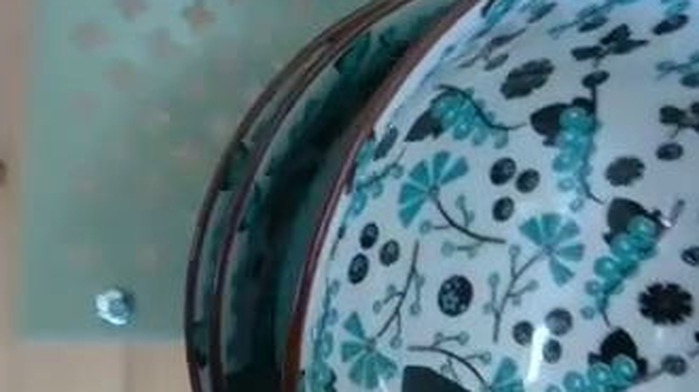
Estimate the camera's range to the spot at pixel (94, 244). Answer: about 11.3 inches
Give me the depth of the spot at pixel (121, 318). Answer: about 11.6 inches
Find the real distance, not the image one, between the spot at pixel (94, 244) and the spot at pixel (37, 77). Answer: about 2.8 inches
How far away from the viewer does the spot at pixel (113, 121) sit? Answer: about 11.3 inches
Please report the distance between the lens and the spot at pixel (30, 134). Answer: about 10.7 inches
For this image, determine the depth of the spot at pixel (37, 77). Answer: about 10.7 inches
the depth at the spot at pixel (98, 183)? Answer: about 11.3 inches
The spot at pixel (130, 342): more than 7.2 inches from the lens or not? Answer: yes
